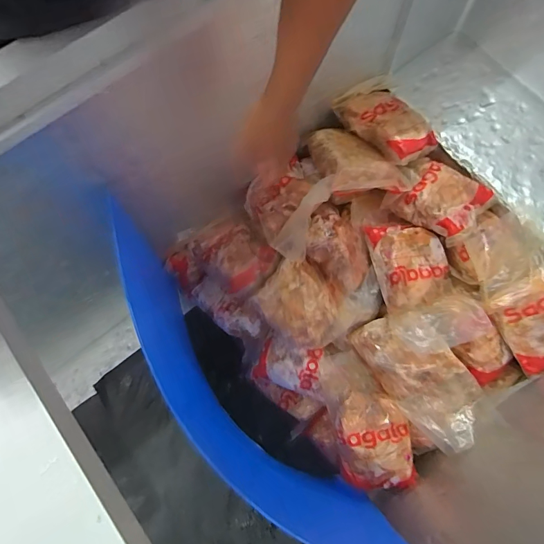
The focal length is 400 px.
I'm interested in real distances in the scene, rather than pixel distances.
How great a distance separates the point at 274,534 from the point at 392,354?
50.0 cm

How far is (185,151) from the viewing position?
3.173 ft

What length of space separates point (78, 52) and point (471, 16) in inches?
35.89

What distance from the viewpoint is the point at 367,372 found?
2.834ft

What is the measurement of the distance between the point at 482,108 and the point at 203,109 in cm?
65.4

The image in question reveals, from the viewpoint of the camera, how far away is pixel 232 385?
3.365ft

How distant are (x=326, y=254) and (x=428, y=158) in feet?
1.115

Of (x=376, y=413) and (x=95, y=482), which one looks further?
(x=376, y=413)

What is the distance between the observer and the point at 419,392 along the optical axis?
821mm

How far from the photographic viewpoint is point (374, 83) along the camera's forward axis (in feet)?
2.804

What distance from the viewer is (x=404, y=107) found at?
0.899 meters

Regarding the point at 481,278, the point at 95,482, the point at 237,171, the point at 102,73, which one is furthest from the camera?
the point at 237,171

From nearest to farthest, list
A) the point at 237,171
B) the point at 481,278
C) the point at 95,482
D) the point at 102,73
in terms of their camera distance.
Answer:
1. the point at 95,482
2. the point at 102,73
3. the point at 481,278
4. the point at 237,171

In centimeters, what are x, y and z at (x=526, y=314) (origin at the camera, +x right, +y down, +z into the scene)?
(51.1, 8.5, 79.5)

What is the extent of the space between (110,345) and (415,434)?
0.765 meters

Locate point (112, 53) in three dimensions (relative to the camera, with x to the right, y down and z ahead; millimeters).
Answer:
(-183, -251, 455)

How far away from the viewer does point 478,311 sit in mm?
810

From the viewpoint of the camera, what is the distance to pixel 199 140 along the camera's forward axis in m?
0.965

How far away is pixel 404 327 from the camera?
2.687 feet

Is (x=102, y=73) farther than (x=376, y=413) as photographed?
No

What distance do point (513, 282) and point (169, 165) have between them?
81.6 cm

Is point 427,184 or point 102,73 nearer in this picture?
point 102,73

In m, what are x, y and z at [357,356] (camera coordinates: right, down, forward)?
(0.187, 0.184, 0.866)
